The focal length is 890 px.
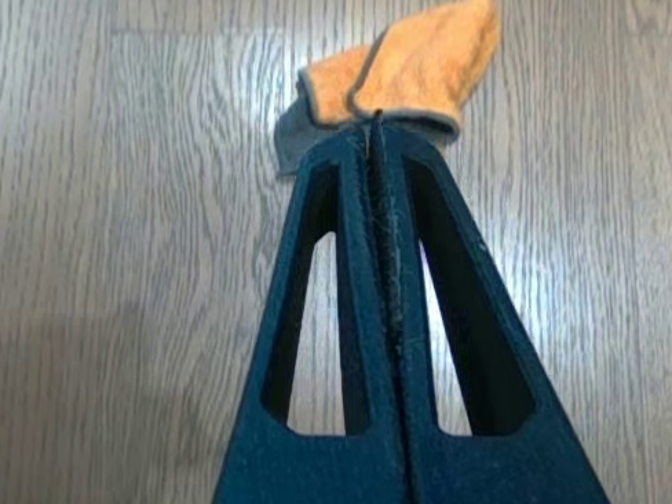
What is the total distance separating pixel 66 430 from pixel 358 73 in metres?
0.325

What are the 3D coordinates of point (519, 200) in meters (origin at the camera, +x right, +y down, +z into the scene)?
(0.133, -0.039, 0.651)

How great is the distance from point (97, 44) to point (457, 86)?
267mm

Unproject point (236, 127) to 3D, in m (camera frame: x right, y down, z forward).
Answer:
(-0.075, -0.093, 0.640)

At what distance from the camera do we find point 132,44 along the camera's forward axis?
0.640 m

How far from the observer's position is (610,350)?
64.7 cm

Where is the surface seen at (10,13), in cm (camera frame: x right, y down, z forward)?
(-24.5, -17.9, 63.6)

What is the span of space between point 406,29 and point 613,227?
0.689 ft

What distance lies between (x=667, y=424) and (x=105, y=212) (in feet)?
1.411

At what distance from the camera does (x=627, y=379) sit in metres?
0.647

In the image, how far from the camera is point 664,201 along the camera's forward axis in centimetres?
65.9

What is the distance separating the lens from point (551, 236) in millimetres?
651

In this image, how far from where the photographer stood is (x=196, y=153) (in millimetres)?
637

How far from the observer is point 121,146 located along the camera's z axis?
2.079 feet

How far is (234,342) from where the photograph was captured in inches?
24.76

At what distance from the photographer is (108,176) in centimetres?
63.1
